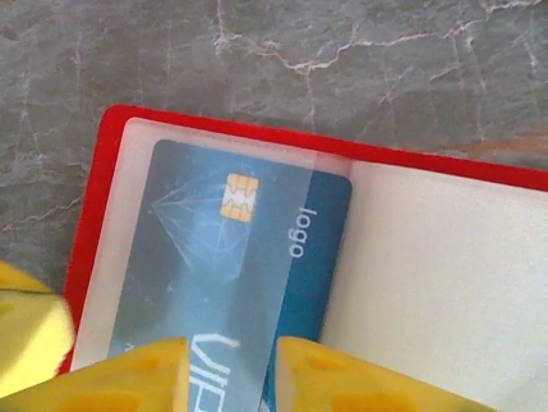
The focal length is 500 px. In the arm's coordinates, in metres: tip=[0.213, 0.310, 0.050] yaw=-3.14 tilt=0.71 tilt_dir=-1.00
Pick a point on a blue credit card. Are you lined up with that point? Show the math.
Blue credit card: at (236, 238)
Spot straight below the gripper: (277, 338)
Gap right in the picture ≈ -0.010 m
Gap up in the picture ≈ 0.023 m
Picture right, in the arm's axes = (cos(yaw), sin(yaw)) = (cos(-3.14), sin(-3.14)) = (-1.000, -0.002)
Picture up, in the arm's axes = (-sin(yaw), cos(yaw)) = (0.002, -1.000)
Move = gap right * picture right + gap up * picture up = -0.010 * (-1.000, -0.002) + 0.023 * (0.002, -1.000) = (0.010, -0.023) m
Goal = tip + move = (0.213, 0.310) + (0.010, -0.023) = (0.223, 0.287) m
Length of the move = sqrt(0.010^2 + (-0.023)^2) = 0.025 m
Lined up (within 0.02 m)? 0.025 >= 0.02, so no
